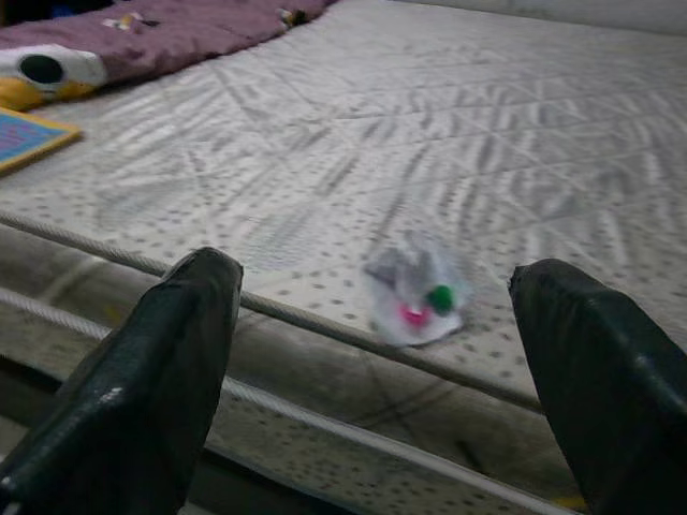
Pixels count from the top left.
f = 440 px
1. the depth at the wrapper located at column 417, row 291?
Roughly 329mm.
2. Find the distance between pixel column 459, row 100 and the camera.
Roughly 713mm.
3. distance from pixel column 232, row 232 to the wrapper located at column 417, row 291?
Roughly 180mm.
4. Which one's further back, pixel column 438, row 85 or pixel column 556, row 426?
Pixel column 438, row 85.
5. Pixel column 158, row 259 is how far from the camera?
Roughly 368mm.
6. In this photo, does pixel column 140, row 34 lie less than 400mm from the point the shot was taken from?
No.
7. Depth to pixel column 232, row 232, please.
Roughly 401mm.
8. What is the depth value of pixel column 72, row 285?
Roughly 376mm.
